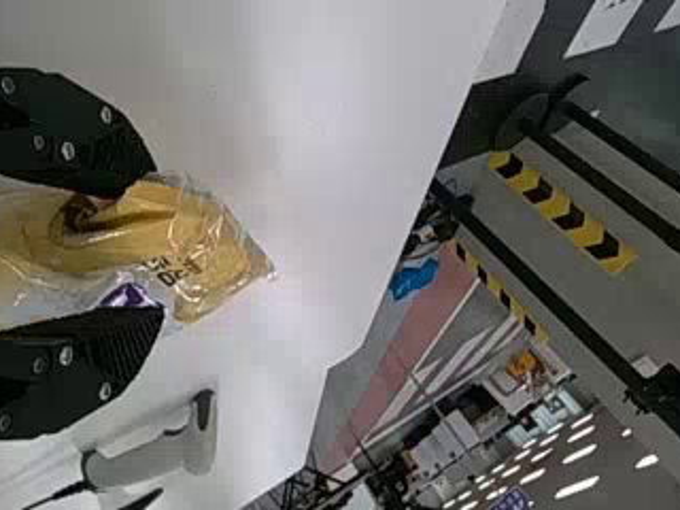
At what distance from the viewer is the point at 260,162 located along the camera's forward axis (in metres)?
0.334

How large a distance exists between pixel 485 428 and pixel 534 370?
5.953 feet

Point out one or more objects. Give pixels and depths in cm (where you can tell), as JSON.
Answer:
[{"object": "scanner", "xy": [154, 460], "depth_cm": 52.2}, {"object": "bag", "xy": [209, 262]}]

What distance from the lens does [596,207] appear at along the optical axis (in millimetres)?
2213

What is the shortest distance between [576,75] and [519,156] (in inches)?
18.02

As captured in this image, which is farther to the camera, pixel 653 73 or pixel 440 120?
pixel 653 73

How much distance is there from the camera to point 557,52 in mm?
2017

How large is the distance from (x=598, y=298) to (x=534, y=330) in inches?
17.29

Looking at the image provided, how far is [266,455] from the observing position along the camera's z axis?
117.4cm

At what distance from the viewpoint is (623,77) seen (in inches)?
104.20

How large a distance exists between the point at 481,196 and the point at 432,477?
9.336m

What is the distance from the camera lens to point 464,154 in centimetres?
220.7

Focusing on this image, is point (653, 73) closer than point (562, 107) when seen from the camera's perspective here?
No

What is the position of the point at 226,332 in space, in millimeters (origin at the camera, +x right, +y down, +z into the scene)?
(-124, 85, 496)

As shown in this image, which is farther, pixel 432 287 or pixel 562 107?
pixel 432 287

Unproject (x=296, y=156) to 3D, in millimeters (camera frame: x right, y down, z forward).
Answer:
(-34, -76, 351)

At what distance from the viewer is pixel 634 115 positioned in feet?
10.714

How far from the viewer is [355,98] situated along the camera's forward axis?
1.124ft
